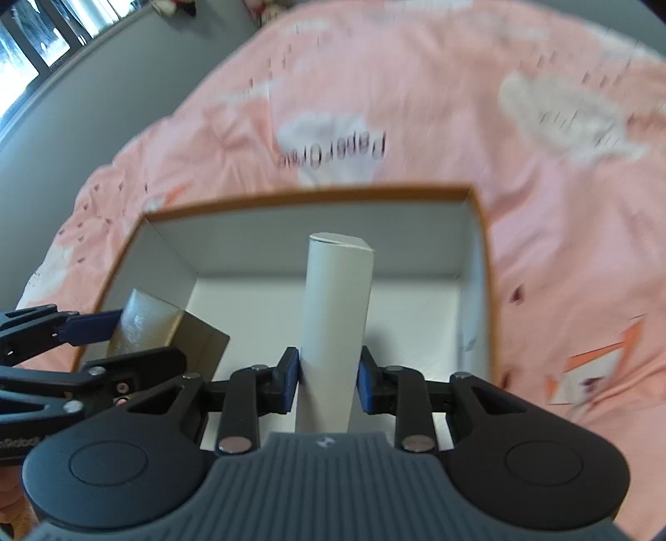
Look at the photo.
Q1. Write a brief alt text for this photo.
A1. Grippers holding packages over an open box

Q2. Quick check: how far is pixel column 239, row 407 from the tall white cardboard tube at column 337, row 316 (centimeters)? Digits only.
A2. 5.4

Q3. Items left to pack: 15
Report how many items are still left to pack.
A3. 15 items

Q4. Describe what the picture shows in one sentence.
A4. A black gripper holds a tall white package over an open white box with brown edges on pink patterned bedding, while another gripper at the left holds a small gold-toned package.

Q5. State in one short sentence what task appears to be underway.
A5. Two grippers seem to be handling small packages at an open white box, either packing or unpacking it.

